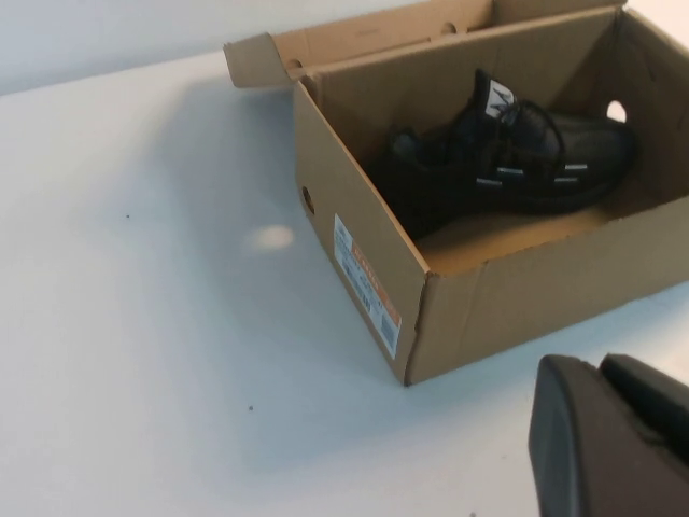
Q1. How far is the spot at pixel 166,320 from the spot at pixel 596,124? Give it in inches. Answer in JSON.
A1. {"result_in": 15.2}

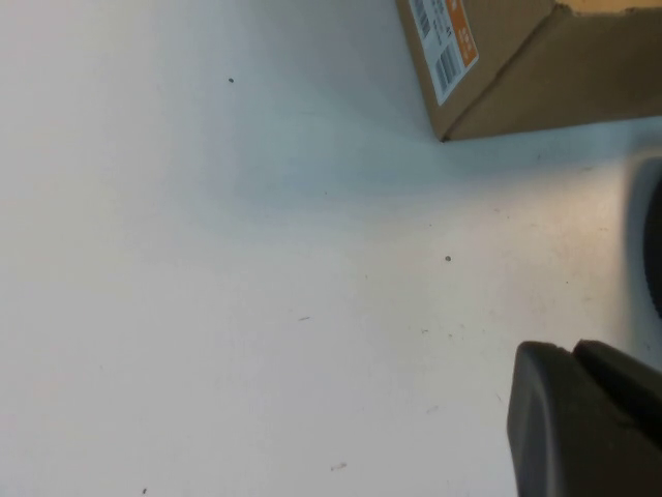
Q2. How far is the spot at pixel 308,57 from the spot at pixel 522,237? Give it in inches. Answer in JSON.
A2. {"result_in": 6.5}

